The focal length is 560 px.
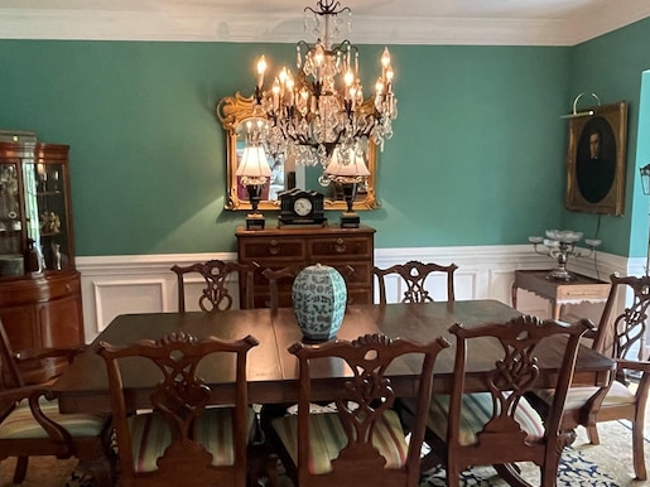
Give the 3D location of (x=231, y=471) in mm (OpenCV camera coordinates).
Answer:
(-351, 856, 2090)

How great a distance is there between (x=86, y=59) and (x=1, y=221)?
53.4 inches

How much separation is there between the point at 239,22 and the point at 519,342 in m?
3.29

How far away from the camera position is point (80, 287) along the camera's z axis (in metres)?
4.32

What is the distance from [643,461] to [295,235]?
2.52 metres

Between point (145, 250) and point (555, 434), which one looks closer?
point (555, 434)

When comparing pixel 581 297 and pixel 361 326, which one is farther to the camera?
pixel 581 297

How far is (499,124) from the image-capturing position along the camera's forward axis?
186 inches

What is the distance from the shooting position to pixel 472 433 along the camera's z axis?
229 cm

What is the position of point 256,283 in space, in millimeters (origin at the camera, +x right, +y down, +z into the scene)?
(-501, 292, 4118)

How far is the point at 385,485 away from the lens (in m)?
2.09

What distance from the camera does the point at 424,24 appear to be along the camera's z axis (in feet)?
14.6

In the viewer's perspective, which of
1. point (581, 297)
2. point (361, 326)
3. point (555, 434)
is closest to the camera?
point (555, 434)

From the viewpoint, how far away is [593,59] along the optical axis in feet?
14.6

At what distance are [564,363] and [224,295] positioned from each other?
1976 mm

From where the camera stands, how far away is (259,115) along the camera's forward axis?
14.1 ft

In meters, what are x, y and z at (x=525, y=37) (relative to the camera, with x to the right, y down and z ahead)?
(1.62, -1.67, 4.64)

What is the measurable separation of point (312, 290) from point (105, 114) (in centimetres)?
276

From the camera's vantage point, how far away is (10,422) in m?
2.38

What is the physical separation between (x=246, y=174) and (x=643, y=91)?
9.29 ft

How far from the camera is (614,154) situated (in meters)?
4.23

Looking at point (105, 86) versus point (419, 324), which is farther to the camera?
point (105, 86)

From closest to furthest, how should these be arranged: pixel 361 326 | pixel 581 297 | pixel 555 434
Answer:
pixel 555 434 → pixel 361 326 → pixel 581 297
